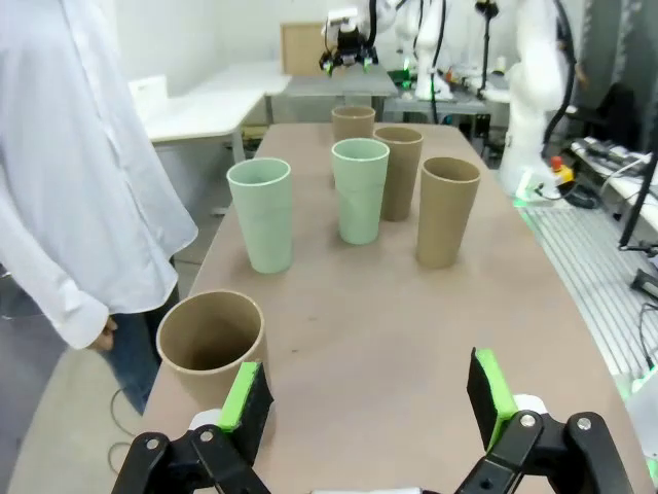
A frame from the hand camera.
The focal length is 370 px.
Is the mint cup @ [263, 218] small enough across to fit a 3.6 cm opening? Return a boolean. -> False
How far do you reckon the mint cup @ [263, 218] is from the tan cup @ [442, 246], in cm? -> Approx. 26.6 cm.
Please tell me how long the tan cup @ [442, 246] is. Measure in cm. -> Approx. 16.8 cm.
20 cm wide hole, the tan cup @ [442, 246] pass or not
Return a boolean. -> True
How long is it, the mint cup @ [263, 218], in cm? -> Approx. 17.1 cm.
